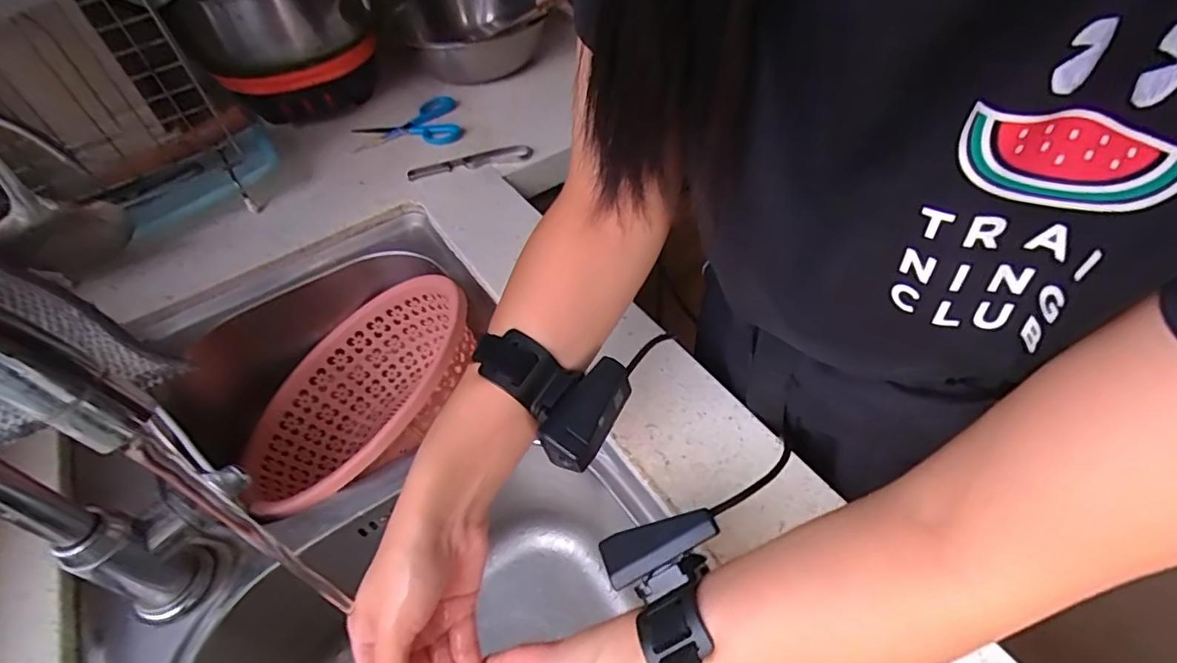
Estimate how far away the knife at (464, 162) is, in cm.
74.3
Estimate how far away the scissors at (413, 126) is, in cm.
81.6
